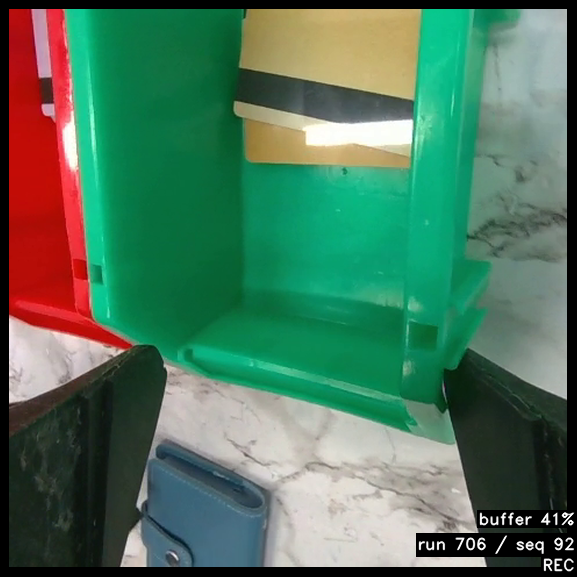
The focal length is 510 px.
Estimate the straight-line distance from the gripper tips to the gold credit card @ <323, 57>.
approximately 104 mm
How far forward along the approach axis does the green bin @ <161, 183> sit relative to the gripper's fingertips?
approximately 59 mm
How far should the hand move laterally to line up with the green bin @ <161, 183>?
left 49 mm
